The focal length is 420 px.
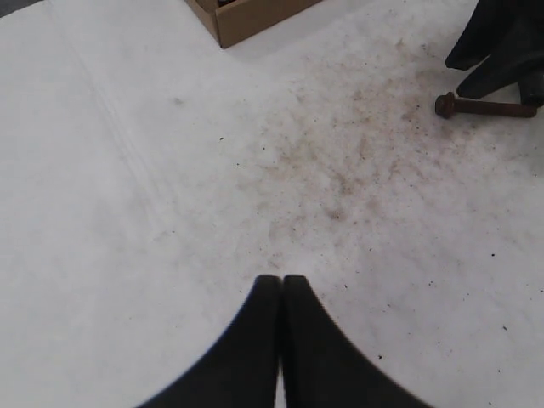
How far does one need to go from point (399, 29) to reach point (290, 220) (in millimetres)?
207

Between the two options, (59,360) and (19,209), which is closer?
(59,360)

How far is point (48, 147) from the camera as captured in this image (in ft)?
1.114

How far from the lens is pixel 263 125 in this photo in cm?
33.8

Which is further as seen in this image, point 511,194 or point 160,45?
point 160,45

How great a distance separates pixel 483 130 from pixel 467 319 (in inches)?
5.72

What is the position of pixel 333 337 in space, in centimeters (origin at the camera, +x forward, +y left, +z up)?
(8.2, -1.2, -3.0)

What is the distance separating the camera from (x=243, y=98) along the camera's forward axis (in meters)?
0.352

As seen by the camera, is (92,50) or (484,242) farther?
(92,50)

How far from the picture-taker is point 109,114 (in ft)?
1.151

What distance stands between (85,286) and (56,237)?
0.045 meters

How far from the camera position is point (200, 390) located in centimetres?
6.4

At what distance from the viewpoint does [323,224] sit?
29.7 centimetres

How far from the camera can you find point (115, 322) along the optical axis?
0.274 meters

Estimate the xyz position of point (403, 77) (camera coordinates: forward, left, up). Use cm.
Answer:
(35.2, -10.9, 9.0)

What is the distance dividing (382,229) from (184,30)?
0.836 feet

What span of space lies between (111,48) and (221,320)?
0.869ft

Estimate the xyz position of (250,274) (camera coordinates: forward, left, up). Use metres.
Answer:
(0.284, 0.015, -0.060)

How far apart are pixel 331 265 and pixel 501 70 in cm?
16.4

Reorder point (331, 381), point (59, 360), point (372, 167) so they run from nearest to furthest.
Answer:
point (331, 381), point (59, 360), point (372, 167)

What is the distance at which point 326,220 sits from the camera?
298 mm

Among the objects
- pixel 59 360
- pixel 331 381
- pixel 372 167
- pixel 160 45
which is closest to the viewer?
pixel 331 381

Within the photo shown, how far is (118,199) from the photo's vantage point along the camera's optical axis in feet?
1.032
